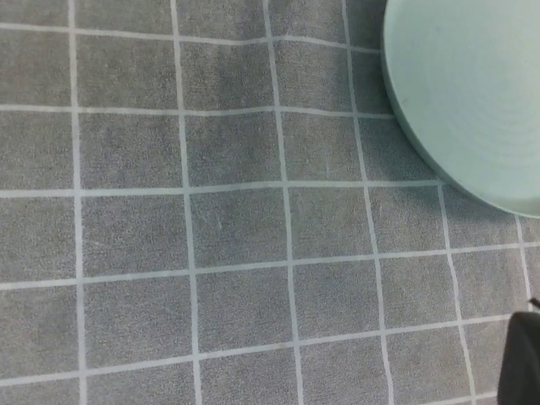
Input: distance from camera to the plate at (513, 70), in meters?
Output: From the lens, the plate at (513, 70) is about 0.384 meters away.
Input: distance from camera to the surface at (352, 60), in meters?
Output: From the lens, the surface at (352, 60) is about 0.347 meters away.
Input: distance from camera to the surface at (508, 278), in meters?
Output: From the lens, the surface at (508, 278) is about 0.365 meters away.
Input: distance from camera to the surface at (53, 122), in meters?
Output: From the lens, the surface at (53, 122) is about 0.284 meters away.
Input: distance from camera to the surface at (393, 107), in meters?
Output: From the lens, the surface at (393, 107) is about 0.341 meters away.
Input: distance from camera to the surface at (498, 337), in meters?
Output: From the lens, the surface at (498, 337) is about 0.353 meters away.
